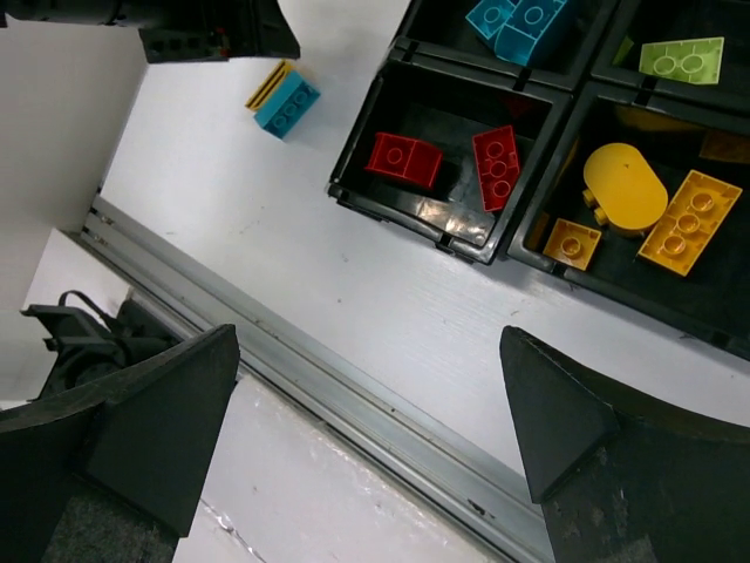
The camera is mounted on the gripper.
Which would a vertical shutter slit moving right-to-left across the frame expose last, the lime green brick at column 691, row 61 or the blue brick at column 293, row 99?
The blue brick
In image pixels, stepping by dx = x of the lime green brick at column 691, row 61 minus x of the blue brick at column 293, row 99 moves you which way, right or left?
Right
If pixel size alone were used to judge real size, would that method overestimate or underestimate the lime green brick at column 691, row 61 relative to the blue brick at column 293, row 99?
Overestimate
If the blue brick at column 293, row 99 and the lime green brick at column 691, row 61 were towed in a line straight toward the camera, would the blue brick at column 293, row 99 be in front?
No
